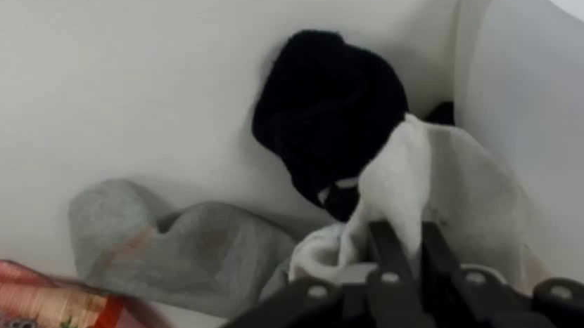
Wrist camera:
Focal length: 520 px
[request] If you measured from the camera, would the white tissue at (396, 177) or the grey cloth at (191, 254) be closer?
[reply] white tissue
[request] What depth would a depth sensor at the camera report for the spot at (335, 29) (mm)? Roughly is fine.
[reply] 235
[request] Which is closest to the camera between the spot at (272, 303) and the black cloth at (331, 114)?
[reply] spot at (272, 303)
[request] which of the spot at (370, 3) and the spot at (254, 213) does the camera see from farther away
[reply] spot at (254, 213)
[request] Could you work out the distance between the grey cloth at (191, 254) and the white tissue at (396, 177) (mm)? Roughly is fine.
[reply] 120
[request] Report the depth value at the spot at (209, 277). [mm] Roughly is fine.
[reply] 239
